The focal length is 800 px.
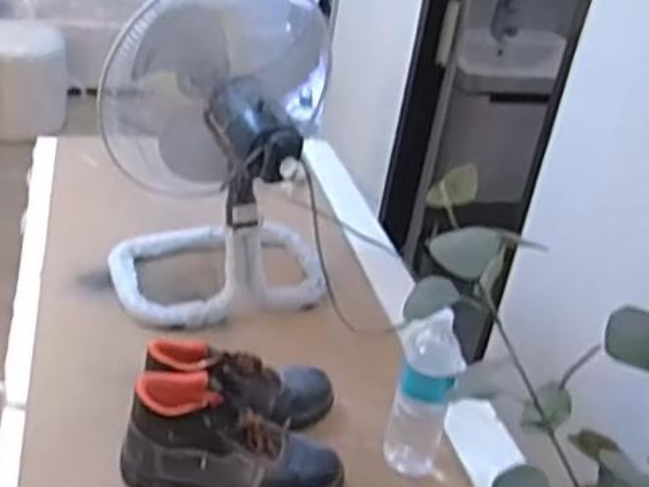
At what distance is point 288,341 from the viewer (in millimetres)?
1395

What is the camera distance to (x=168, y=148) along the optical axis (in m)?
1.41

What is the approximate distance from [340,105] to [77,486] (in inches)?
77.75

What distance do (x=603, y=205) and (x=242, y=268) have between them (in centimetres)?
69.4

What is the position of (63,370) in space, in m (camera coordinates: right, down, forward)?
(-0.395, 0.193, 1.193)

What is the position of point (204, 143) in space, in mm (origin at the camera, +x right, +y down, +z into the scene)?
(-217, -181, 1424)

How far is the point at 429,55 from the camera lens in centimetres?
231.0

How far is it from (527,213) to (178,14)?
0.93 meters

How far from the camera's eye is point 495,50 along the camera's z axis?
2.84 m

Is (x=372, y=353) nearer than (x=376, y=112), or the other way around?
(x=372, y=353)

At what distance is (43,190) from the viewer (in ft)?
5.47

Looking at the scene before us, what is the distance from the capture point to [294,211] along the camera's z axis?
5.559 feet

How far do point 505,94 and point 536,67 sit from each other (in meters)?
0.18

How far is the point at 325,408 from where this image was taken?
1222mm

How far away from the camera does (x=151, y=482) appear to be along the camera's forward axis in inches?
41.31

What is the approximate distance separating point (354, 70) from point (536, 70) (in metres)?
0.59

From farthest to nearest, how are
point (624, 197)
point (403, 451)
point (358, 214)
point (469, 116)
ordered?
point (469, 116) > point (358, 214) > point (624, 197) > point (403, 451)

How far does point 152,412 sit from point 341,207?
33.89 inches

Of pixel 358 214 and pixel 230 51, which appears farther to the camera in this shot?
pixel 358 214

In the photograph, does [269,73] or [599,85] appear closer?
[269,73]

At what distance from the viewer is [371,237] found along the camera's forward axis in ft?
5.57

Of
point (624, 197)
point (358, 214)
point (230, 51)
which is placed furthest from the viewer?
point (358, 214)

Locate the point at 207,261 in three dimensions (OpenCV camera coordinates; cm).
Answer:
(-22.4, 3.4, 151.4)
